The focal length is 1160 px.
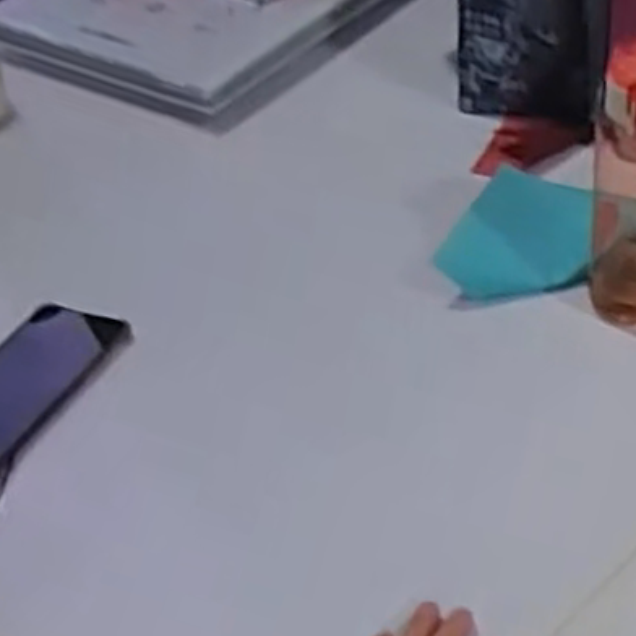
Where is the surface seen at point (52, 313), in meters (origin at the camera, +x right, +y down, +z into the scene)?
(-0.203, -0.002, 0.932)

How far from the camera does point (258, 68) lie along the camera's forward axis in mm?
1180

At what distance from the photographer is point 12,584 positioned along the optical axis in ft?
2.506

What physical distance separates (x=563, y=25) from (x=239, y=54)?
13.19 inches

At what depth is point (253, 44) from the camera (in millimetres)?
1194

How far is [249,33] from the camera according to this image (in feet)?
3.959

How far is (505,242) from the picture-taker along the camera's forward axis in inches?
34.89

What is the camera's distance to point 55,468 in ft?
2.622

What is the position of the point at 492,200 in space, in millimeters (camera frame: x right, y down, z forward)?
(137, -91, 904)

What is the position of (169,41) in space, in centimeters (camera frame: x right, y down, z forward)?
(-14.3, -27.1, 119.1)

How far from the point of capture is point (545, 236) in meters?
0.887

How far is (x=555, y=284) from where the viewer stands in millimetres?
876

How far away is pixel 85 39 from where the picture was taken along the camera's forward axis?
1182mm
